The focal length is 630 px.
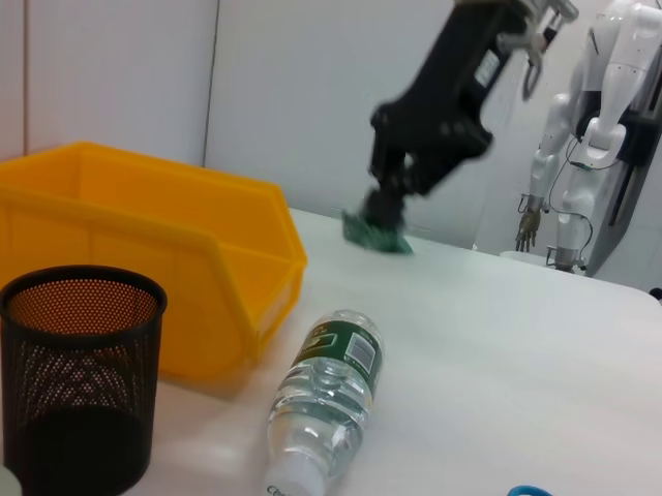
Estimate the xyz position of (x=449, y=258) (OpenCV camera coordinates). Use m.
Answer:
(0.154, 0.011, 0.775)

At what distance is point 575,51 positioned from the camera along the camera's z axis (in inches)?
94.41

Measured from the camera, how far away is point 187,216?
0.538 meters

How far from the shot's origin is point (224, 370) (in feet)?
1.433

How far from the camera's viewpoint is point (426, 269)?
0.734 m

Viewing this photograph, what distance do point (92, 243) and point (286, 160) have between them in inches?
19.03

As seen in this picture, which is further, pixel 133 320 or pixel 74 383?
pixel 133 320

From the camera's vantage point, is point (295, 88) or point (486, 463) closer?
point (486, 463)

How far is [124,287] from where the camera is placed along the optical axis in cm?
36.8

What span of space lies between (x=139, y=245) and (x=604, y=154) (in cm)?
162.6

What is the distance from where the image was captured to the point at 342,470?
15.51 inches

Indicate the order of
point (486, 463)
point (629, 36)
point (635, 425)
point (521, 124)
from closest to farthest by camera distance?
point (486, 463), point (635, 425), point (629, 36), point (521, 124)

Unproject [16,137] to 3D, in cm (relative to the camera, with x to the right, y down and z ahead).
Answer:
(-23.6, -8.6, 48.7)

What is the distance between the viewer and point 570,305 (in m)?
0.701

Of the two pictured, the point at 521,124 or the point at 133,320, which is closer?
the point at 133,320

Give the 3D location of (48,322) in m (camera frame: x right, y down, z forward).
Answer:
(-0.155, 0.041, 0.357)

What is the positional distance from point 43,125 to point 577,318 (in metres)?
0.545

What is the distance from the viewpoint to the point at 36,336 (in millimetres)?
294

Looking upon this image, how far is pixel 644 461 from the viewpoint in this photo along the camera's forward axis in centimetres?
45.3

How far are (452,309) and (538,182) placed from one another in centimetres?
183.5

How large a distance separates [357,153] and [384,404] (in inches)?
17.91

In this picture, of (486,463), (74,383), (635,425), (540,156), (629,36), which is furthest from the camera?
(540,156)

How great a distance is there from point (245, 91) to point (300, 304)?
0.382 meters
